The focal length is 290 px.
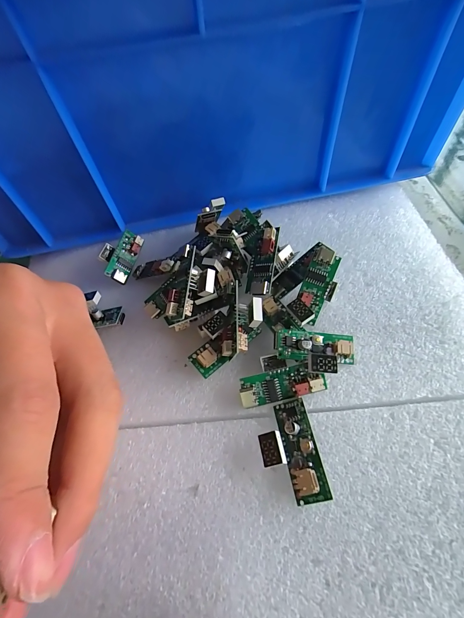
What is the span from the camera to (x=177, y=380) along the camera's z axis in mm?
144

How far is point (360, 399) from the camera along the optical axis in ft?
0.430

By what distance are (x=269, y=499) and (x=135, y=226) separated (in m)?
0.183

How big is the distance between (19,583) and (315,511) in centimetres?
9.2

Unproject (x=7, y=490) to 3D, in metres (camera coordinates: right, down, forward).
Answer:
(-0.056, 0.045, 0.073)

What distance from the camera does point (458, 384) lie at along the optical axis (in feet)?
0.428

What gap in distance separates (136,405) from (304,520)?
0.279 ft

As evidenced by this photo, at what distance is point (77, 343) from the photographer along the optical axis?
0.358 ft

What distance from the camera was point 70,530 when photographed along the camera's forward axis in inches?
3.34

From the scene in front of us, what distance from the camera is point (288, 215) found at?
0.676 feet

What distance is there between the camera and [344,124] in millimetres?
207

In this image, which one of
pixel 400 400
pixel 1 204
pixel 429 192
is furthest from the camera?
pixel 429 192

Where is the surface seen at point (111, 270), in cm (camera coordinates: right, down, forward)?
(-7.3, -2.4, 17.7)

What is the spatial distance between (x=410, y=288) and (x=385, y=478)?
100 millimetres

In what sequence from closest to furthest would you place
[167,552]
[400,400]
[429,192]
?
1. [167,552]
2. [400,400]
3. [429,192]

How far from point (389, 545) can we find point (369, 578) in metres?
0.013

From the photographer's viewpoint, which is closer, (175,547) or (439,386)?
(175,547)

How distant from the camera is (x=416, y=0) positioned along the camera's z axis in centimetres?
13.4

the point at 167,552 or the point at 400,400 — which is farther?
the point at 400,400

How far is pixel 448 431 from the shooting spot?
0.396 feet

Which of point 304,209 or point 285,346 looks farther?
point 304,209

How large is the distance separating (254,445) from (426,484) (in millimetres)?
67

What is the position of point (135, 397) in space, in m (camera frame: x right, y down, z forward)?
(-0.047, 0.043, 0.140)
